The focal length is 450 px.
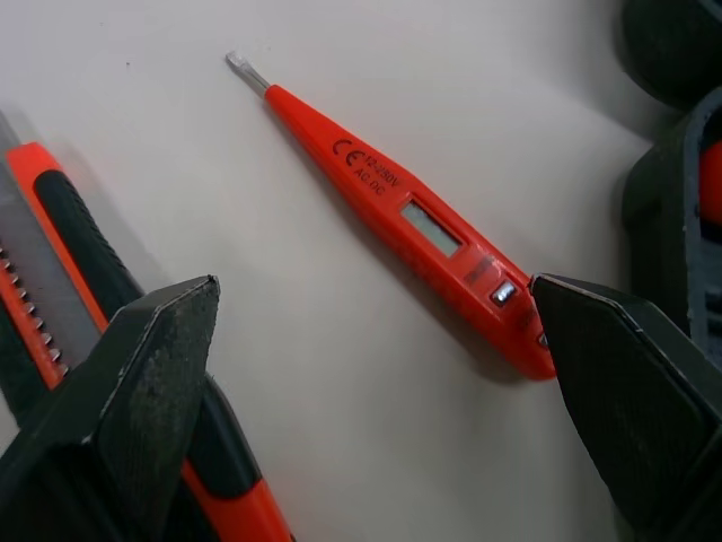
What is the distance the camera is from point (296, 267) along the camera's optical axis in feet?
0.380

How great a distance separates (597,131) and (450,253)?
6.5 cm

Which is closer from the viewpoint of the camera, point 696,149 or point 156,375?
point 156,375

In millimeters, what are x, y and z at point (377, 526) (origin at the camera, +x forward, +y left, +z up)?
(94, -3, -55)

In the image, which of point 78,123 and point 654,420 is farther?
point 78,123

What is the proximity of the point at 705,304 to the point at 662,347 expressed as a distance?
0.048m

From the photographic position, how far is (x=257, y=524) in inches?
3.40

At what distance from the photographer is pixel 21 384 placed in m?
0.093

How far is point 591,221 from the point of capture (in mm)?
121

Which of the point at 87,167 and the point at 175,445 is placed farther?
the point at 87,167

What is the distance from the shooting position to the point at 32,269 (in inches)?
4.02

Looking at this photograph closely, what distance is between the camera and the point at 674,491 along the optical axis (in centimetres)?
5.8

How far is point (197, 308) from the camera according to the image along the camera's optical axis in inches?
3.30

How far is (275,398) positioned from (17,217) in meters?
0.077

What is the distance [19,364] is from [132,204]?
4.6 centimetres

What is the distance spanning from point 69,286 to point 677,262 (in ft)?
0.454

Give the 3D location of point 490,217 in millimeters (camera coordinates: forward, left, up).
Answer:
(119, -34, 14)

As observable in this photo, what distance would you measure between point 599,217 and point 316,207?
0.256ft

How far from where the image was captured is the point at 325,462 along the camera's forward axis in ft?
0.322

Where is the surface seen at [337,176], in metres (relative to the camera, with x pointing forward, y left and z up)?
(0.122, 0.007, 0.026)

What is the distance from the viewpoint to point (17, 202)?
0.109 meters
